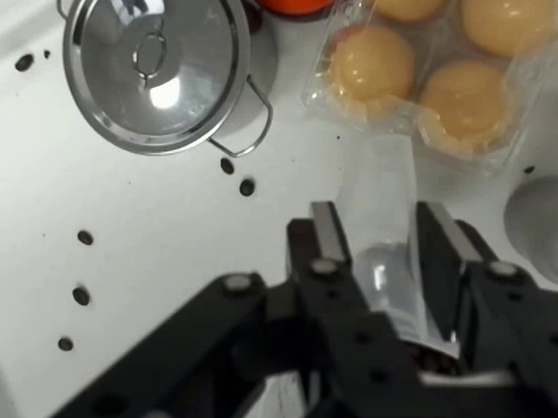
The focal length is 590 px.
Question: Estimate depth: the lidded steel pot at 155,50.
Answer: I'd say 27.6 cm.

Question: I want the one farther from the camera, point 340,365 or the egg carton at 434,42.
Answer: Looks like the egg carton at 434,42.

